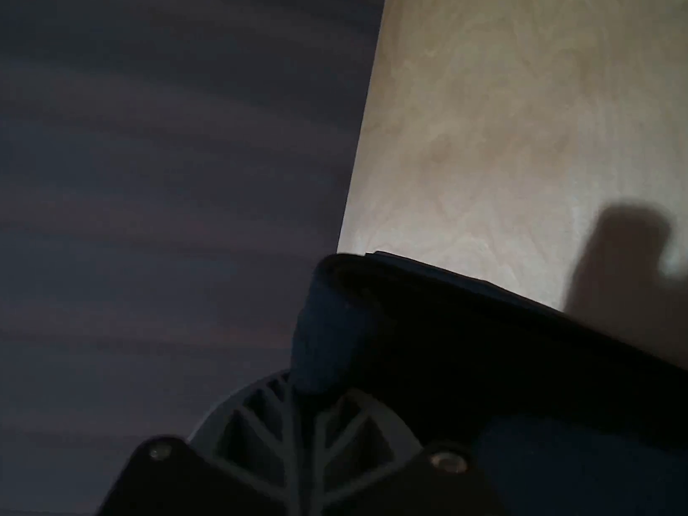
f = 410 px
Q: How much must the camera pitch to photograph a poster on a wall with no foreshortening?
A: 28 deg
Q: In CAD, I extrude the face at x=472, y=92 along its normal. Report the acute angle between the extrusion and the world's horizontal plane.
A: 90 deg
